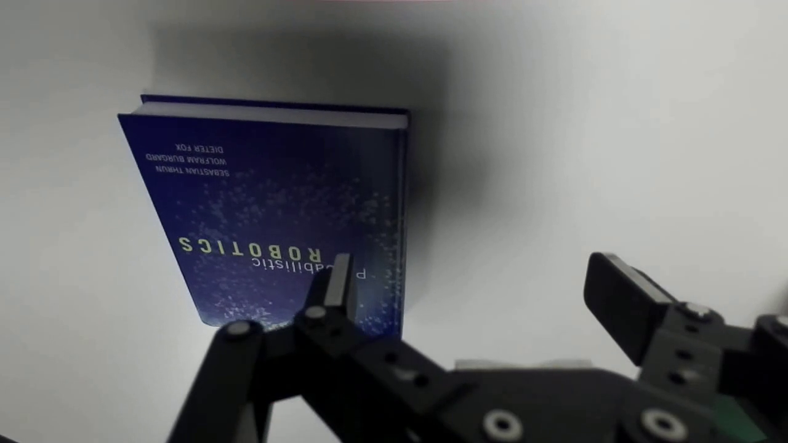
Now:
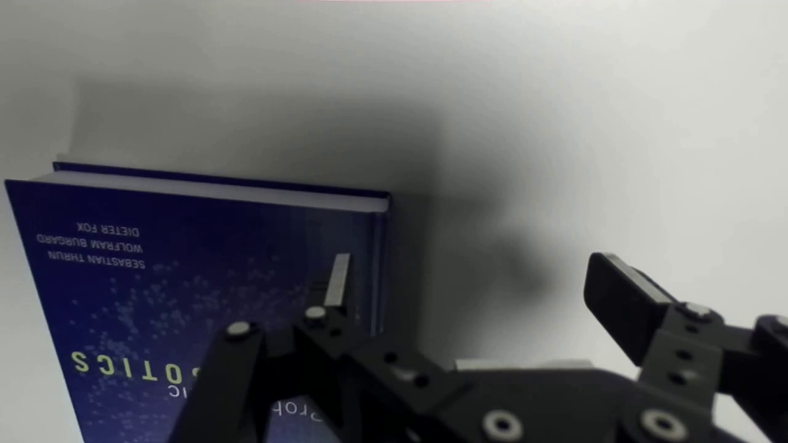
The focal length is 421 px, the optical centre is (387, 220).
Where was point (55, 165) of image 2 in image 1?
[143, 97]
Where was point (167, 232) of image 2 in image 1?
[244, 148]
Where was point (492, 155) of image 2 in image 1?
[489, 78]
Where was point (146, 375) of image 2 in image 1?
[235, 252]
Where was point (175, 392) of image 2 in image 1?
[257, 263]
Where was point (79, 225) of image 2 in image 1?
[177, 146]
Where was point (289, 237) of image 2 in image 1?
[336, 149]
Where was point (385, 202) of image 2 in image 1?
[405, 119]
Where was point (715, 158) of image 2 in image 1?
[662, 74]
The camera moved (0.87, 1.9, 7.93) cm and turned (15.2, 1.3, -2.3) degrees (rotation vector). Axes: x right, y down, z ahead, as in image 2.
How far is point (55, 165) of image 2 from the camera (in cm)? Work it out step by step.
In image 1: (143, 97)
Lens distortion: small
Without the rotation = (143, 97) rotated by (-15.2, -1.3, 2.3) degrees = (144, 202)
Shift in x = 144 - 55 = 89 px
Pixels from centre = 144 - 387 = -243 px
Depth = (focal length · move right - pixels from centre · move ahead) / shift = (421 · 0.87 - (-243) · 7.93) / 89 = (366.27 - (-1926.99)) / 89 = 2293.26 / 89 = 25.8 cm
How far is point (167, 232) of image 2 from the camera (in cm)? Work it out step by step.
In image 1: (244, 148)
Lens distortion: small
Without the rotation = (244, 148) rotated by (-15.2, -1.3, 2.3) degrees = (236, 254)
Shift in x = 236 - 167 = 69 px
Pixels from centre = 236 - 387 = -151 px
Depth = (focal length · move right - pixels from centre · move ahead) / shift = (421 · 0.87 - (-151) · 7.93) / 69 = (366.27 - (-1197.43)) / 69 = 1563.7 / 69 = 22.7 cm
